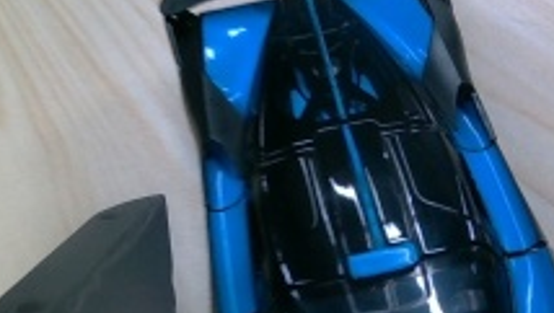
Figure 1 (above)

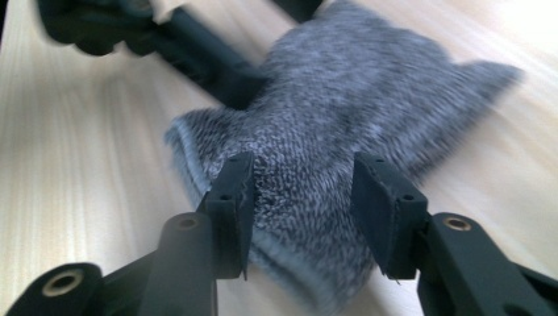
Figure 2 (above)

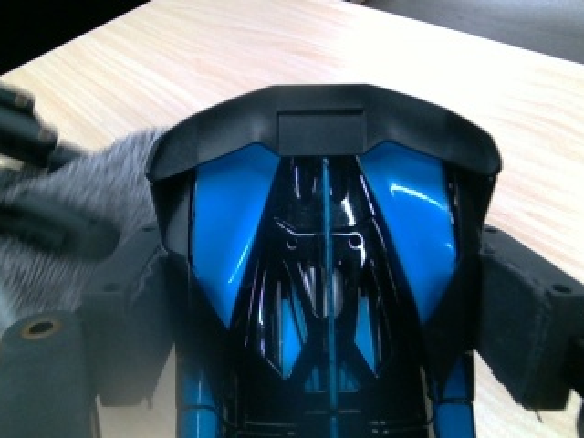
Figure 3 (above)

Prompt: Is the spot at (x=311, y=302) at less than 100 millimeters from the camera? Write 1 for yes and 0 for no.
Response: 1

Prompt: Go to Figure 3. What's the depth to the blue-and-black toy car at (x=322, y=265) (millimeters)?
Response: 74

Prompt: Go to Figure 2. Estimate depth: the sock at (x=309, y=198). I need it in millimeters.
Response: 100

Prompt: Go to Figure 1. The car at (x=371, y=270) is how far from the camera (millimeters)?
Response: 97

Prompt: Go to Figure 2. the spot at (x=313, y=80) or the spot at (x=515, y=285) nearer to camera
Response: spot at (x=515, y=285)

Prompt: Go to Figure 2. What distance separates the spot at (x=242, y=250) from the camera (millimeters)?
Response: 73

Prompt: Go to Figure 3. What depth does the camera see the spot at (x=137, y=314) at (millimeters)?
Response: 60

